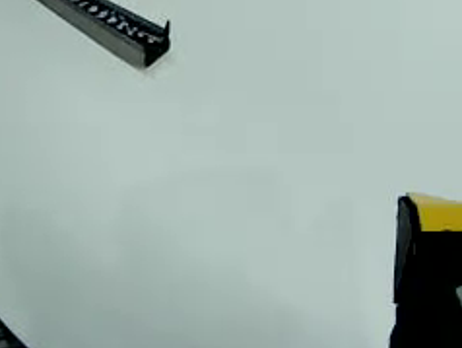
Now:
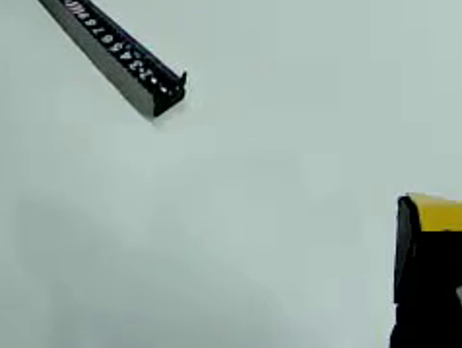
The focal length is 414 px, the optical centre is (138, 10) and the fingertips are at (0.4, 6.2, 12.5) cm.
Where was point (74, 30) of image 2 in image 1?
[60, 8]
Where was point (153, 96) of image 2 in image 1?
[143, 47]
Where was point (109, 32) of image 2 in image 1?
[93, 3]
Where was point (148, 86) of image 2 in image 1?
[137, 40]
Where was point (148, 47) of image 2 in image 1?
[131, 10]
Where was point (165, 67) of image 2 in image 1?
[149, 22]
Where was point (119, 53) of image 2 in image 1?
[106, 18]
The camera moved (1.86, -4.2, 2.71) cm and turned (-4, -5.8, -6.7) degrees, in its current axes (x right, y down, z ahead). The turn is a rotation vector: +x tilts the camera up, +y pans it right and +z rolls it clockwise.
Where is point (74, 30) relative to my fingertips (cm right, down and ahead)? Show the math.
In image 1: (60, 8)
Lens distortion: small
With the camera's turn undone = (60, 8) rotated by (4, 5.8, 6.7) degrees = (105, -27)
Parallax in y = -27 - 30 = -57 px
Pixels from centre = -27 - 10 = -37 px
Depth = (focal length * move down - pixels from centre * move ahead) / parallax = (414 * (-4.2) - (-37) * 2.71) / (-57) = (-1738.8 - (-100.27)) / (-57) = -1638.53 / (-57) = 28.7 cm
Right of the camera = (x - centre x) * depth / focal length = (74 - 138) * 28.7 / 414 = -4.4 cm
Down from the camera = (y - centre y) * depth / focal length = (30 - 10) * 28.7 / 414 = 1.4 cm
From the fingertips = (right, down, depth) - fingertips = (-4.4, 1.4, 28.7) - (0.4, 6.2, 12.5) = (-4.8, -4.8, 16.2) cm
Between the fingers? no
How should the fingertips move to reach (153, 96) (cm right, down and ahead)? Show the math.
In image 1: (143, 47)
Lens distortion: small
With the camera's turn undone = (143, 47) rotated by (4, 5.8, 6.7) degrees = (182, 21)
Parallax in y = 21 - 96 = -75 px
Pixels from centre = 21 - 10 = 11 px
Depth = (focal length * move down - pixels from centre * move ahead) / parallax = (414 * (-4.2) - 11 * 2.71) / (-75) = (-1738.8 - 29.81) / (-75) = -1768.61 / (-75) = 23.6 cm
Right of the camera = (x - centre x) * depth / focal length = (153 - 138) * 23.6 / 414 = 0.9 cm
Down from the camera = (y - centre y) * depth / focal length = (96 - 10) * 23.6 / 414 = 4.9 cm
From the fingertips = (right, down, depth) - fingertips = (0.9, 4.9, 23.6) - (0.4, 6.2, 12.5) = (0.5, -1.3, 11.1) cm
Between the fingers? no
